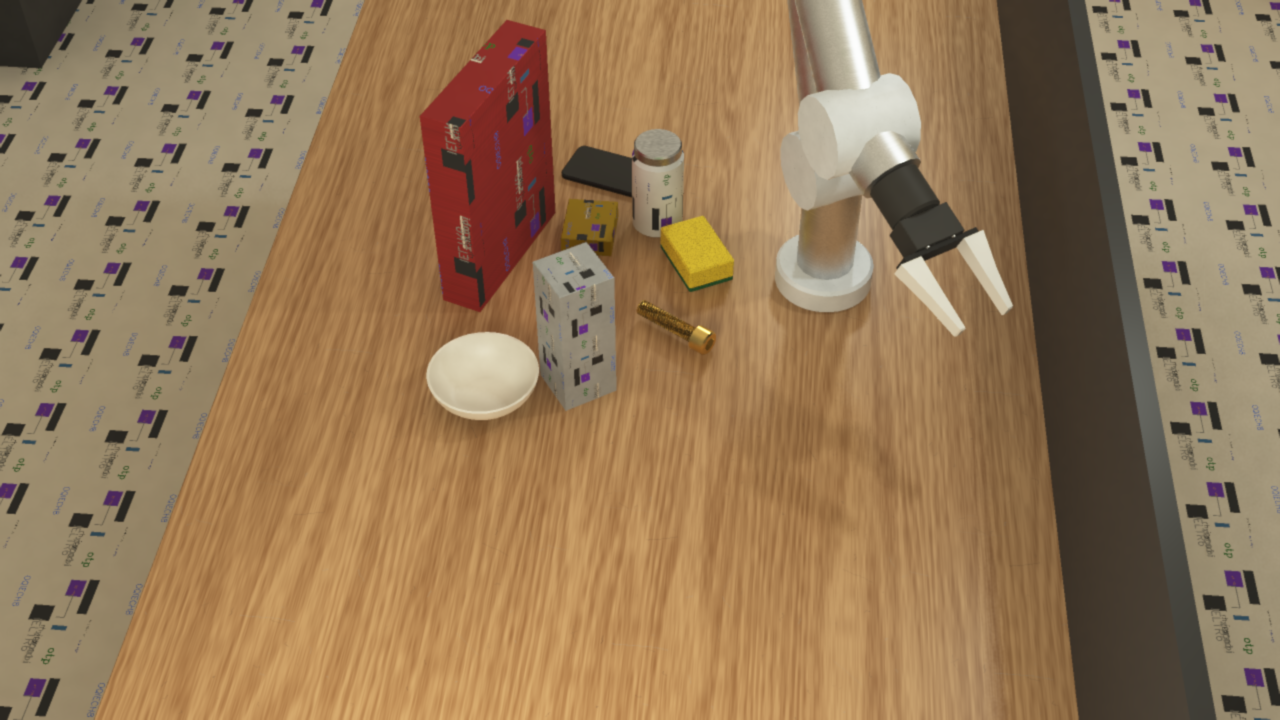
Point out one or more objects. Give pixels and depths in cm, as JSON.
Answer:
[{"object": "bolt", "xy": [679, 327], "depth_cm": 190.7}, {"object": "box", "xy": [590, 225], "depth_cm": 203.0}]

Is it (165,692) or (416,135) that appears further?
(416,135)

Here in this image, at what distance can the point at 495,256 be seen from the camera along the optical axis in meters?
1.947

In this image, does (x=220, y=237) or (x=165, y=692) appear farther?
(x=220, y=237)

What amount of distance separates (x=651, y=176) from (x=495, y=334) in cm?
28.9

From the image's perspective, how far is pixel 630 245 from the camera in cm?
204.3

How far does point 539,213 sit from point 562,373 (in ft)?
1.029

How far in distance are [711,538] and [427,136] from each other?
21.70 inches

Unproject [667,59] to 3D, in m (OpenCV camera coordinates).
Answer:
(0.040, -0.442, 2.325)

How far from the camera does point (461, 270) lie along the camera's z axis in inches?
75.48

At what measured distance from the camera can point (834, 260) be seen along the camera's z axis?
1924mm

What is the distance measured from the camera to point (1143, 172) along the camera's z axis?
3332mm

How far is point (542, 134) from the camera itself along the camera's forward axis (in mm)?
1966

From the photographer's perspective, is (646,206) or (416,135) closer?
(646,206)

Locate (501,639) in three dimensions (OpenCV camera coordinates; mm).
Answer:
(-142, 287, 1625)

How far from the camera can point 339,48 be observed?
364.9 cm

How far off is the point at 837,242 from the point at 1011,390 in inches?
10.65

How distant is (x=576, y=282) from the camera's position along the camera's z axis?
1727mm
